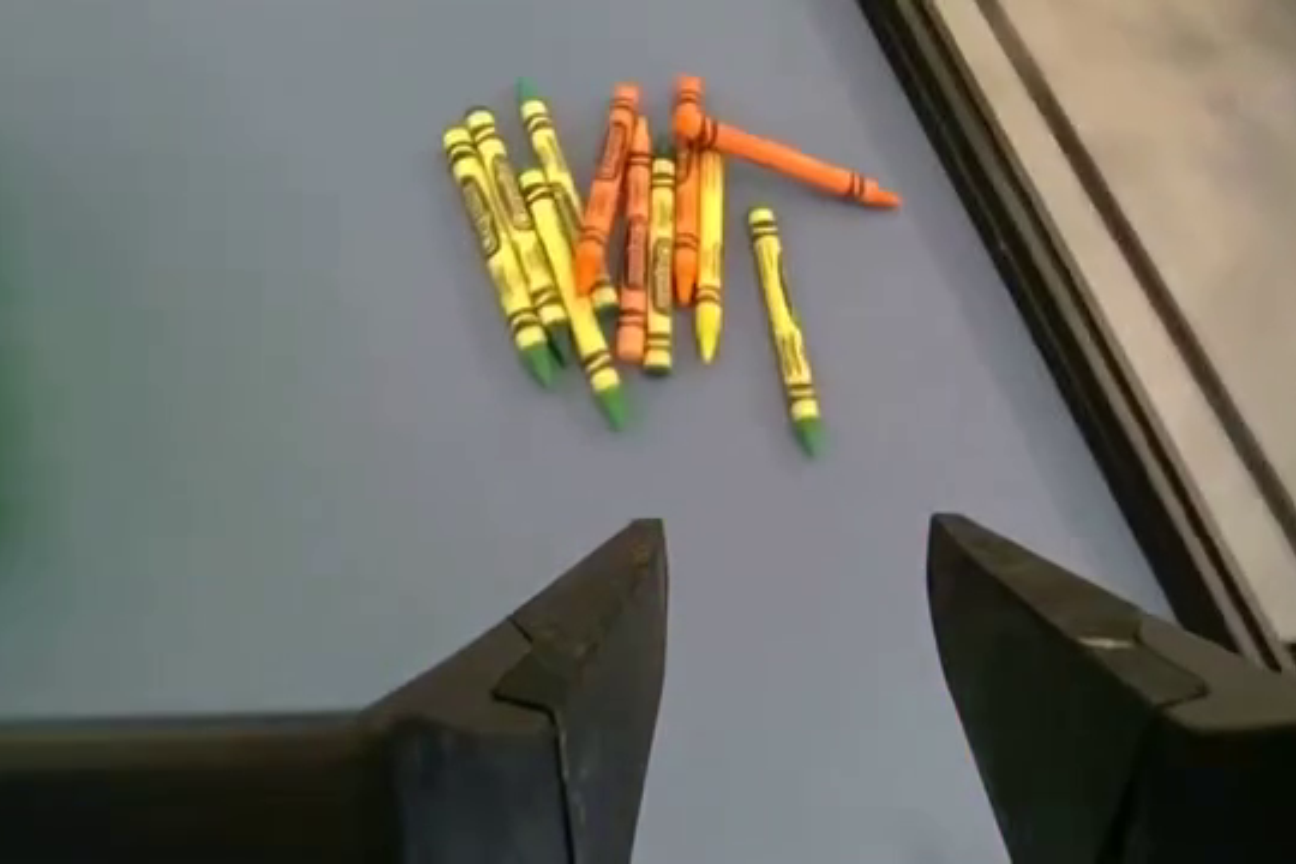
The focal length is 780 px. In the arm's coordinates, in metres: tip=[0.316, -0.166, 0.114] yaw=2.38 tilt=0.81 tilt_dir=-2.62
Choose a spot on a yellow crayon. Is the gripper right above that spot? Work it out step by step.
Yellow crayon: at (759, 219)
Spot straight below the gripper: (632, 658)
Error right in the image ≈ 0.035 m
Error up in the image ≈ 0.146 m
Image right, in the arm's axes = (cos(yaw), sin(yaw)) = (cos(2.38), sin(2.38)) = (-0.724, 0.690)
Image up, in the arm's axes = (-sin(yaw), cos(yaw)) = (-0.690, -0.724)
Move = error right × image right + error up × image up = 0.035 × (-0.724, 0.690) + 0.146 × (-0.690, -0.724) = (-0.126, -0.082) m
Target = tip + move = (0.316, -0.166) + (-0.126, -0.082) = (0.190, -0.248) m
Length of the move = √((-0.126)² + (-0.082)²) = 0.150 m
Lined up (within 0.02 m)? 0.150 ≥ 0.02, so no
